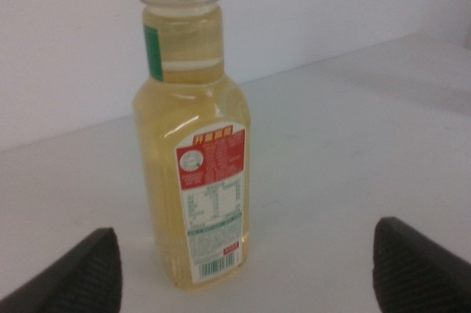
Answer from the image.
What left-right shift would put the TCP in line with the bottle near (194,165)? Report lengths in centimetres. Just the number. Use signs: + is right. -2.7
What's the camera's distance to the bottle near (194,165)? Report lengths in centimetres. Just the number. 23.2
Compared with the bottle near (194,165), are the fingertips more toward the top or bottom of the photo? bottom
